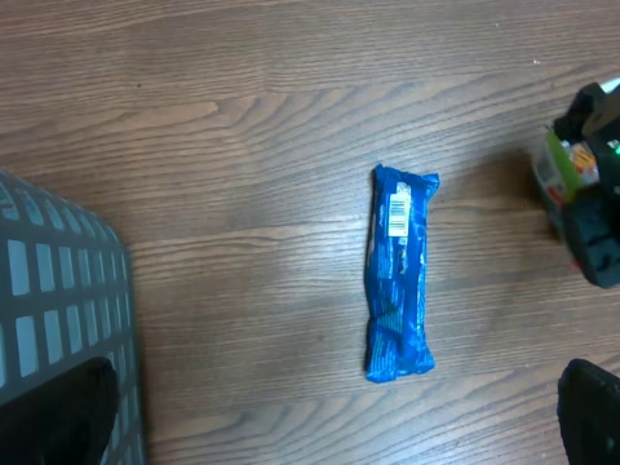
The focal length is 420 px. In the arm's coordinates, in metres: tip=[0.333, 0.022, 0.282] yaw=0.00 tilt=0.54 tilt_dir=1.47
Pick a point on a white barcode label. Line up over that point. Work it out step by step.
White barcode label: pixel (398, 199)
Where the gripper would land: (311, 296)
Offset right in the picture ~ 0.074 m
Offset up in the picture ~ 0.087 m
Picture right, in the arm's axes = (cos(yaw), sin(yaw)) = (cos(0.00), sin(0.00)) = (1.000, 0.000)
Picture up, in the arm's axes = (-sin(yaw), cos(yaw)) = (0.000, 1.000)
Move = offset right * picture right + offset up * picture up = 0.074 * (1.000, 0.000) + 0.087 * (0.000, 1.000) = (0.074, 0.087) m
Target = tip + move = (0.333, 0.022) + (0.074, 0.087) = (0.407, 0.109) m
Length of the move = sqrt(0.074**2 + 0.087**2) = 0.114 m
Lined up already (within 0.02 m)? 0.114 >= 0.02, so no
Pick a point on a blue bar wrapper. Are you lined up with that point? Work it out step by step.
Blue bar wrapper: pixel (398, 357)
Where the gripper would land: (311, 296)
Offset right in the picture ~ 0.076 m
Offset up in the picture ~ -0.051 m
Picture right, in the arm's axes = (cos(yaw), sin(yaw)) = (cos(0.00), sin(0.00)) = (1.000, 0.000)
Picture up, in the arm's axes = (-sin(yaw), cos(yaw)) = (0.000, 1.000)
Move = offset right * picture right + offset up * picture up = 0.076 * (1.000, 0.000) + (-0.051) * (0.000, 1.000) = (0.076, -0.051) m
Target = tip + move = (0.333, 0.022) + (0.076, -0.051) = (0.409, -0.029) m
Length of the move = sqrt(0.076**2 + (-0.051)**2) = 0.092 m
Lined up (within 0.02 m)? 0.092 >= 0.02, so no
